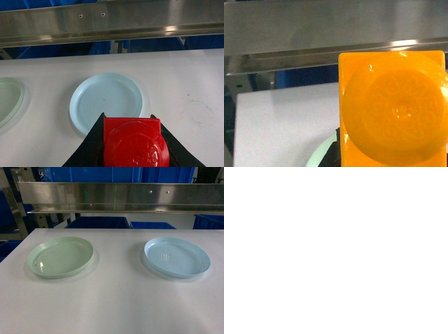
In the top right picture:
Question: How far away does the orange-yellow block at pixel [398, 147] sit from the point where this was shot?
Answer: 6.4 cm.

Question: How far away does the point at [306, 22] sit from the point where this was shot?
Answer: 33.9 cm.

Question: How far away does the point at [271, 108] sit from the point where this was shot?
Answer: 43.5 cm.

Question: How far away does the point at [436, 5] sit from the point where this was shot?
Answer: 35.6 cm.

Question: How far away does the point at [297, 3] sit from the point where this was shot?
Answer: 32.3 cm.

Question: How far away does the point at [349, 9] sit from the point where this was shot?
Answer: 33.7 cm.

